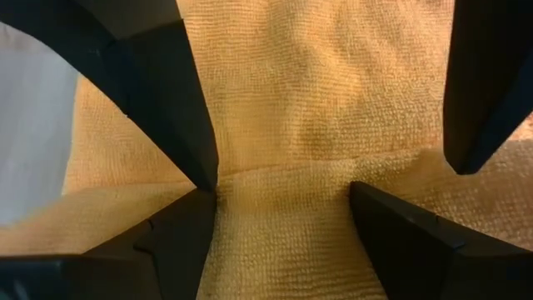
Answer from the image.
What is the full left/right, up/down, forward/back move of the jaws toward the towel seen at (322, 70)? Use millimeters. 15mm to the right, then 47mm up, then 33mm forward
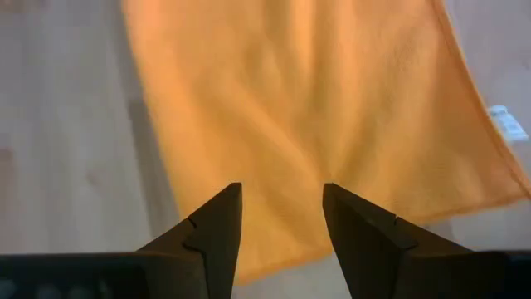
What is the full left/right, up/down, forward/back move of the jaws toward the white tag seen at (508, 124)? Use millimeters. 141mm to the right, then 12mm up, then 66mm forward
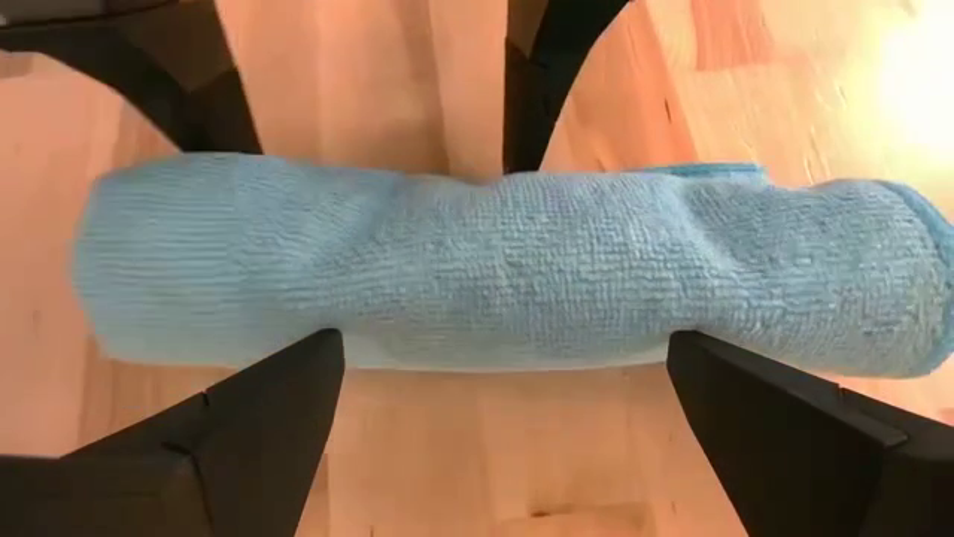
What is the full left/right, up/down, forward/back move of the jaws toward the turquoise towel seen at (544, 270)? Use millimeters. 5mm to the right, then 18mm up, then 6mm forward
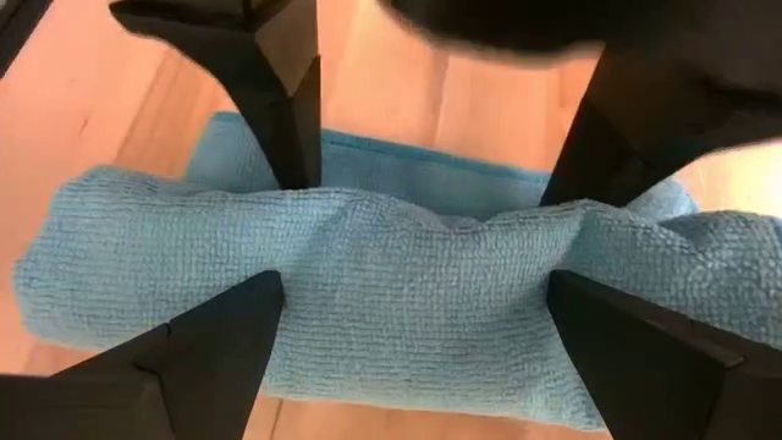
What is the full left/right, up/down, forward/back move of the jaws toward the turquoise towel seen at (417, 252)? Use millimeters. 4mm to the left, then 13mm up, then 5mm back
